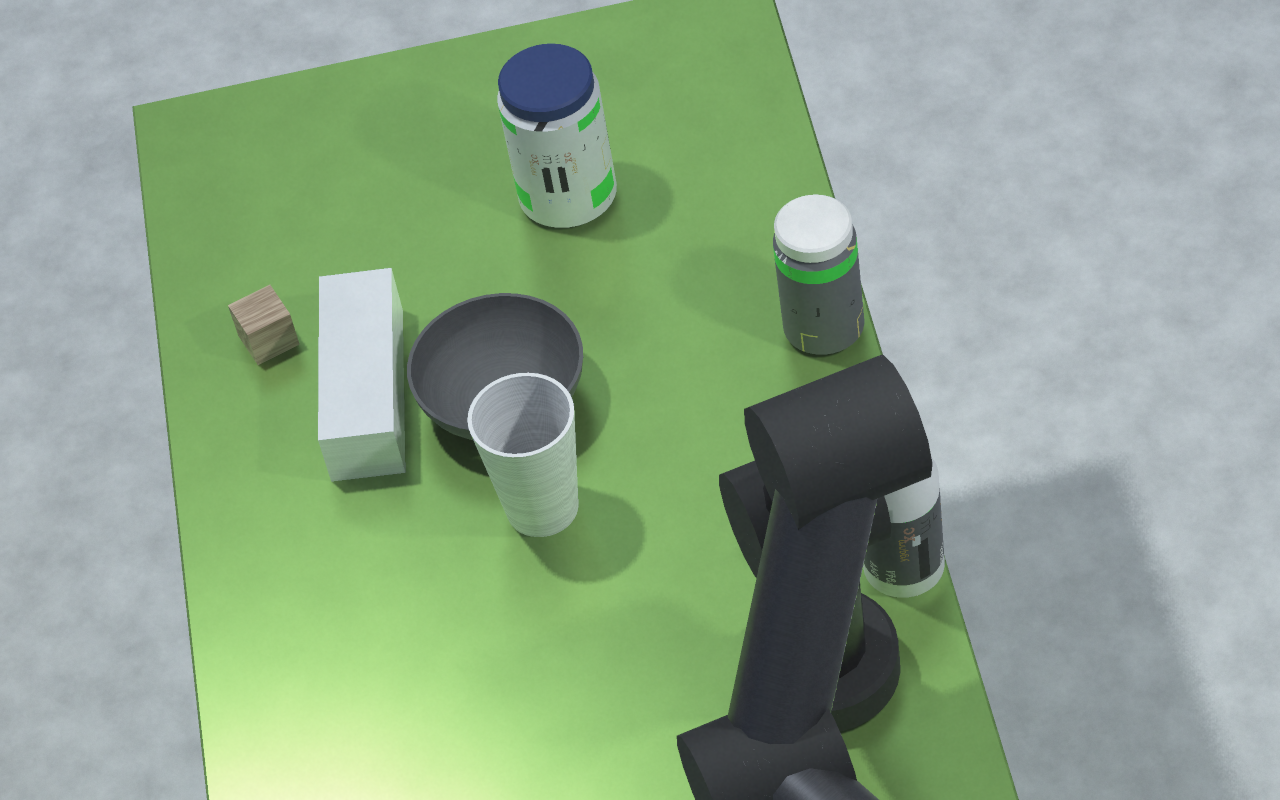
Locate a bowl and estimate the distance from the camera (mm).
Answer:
(489, 353), 2380 mm

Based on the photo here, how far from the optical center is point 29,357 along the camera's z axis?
11.348 feet

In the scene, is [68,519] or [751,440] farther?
[68,519]

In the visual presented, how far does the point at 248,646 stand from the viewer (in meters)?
2.244

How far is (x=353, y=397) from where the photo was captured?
2313mm

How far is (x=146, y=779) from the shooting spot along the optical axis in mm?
3090

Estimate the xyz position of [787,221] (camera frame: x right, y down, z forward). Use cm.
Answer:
(10.8, -13.0, 227.7)

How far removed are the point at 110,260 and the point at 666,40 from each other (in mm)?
1149

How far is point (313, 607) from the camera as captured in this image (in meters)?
2.259

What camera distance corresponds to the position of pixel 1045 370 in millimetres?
3282

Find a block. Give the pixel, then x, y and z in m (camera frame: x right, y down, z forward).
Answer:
(361, 375), at (-0.208, -0.018, 2.326)

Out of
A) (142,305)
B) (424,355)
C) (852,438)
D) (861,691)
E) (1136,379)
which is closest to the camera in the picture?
(852,438)

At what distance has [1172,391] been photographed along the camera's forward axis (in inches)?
127.78

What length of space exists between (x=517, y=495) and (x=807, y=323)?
0.263m

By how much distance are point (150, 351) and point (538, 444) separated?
125.9 cm

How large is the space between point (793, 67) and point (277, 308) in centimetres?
47.6

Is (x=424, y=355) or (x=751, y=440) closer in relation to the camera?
(x=751, y=440)

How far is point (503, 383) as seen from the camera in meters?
2.230

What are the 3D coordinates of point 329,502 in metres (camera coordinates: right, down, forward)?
(-0.231, 0.076, 2.318)
